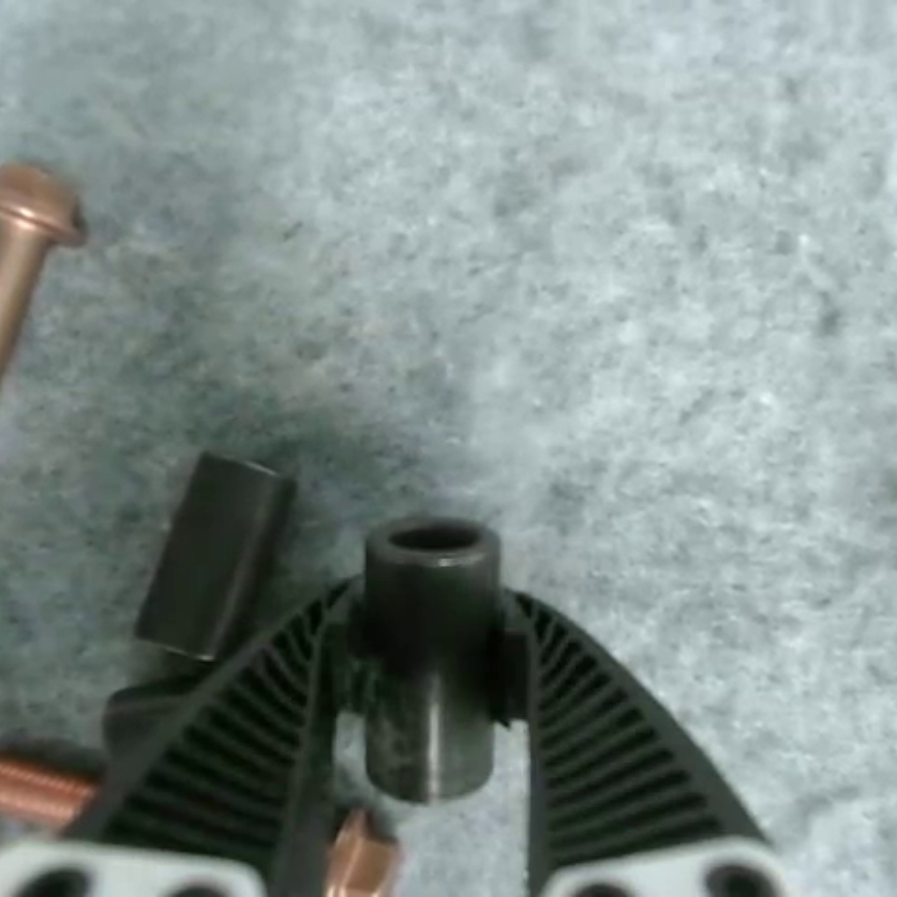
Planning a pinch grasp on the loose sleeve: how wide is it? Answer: My estimate is 17 millimetres.
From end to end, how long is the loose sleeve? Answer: Probably 33 millimetres.
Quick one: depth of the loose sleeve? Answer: 139 millimetres, roughly.
